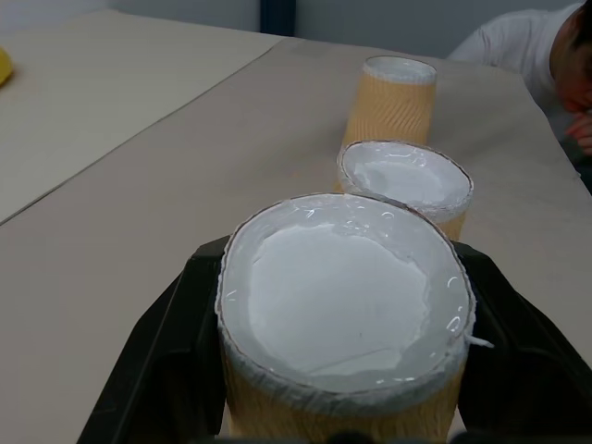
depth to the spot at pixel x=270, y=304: 64 millimeters
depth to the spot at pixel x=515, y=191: 279 millimeters
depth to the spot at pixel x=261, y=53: 550 millimeters
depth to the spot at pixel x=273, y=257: 70 millimeters
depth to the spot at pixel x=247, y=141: 317 millimeters
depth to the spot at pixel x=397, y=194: 127 millimeters
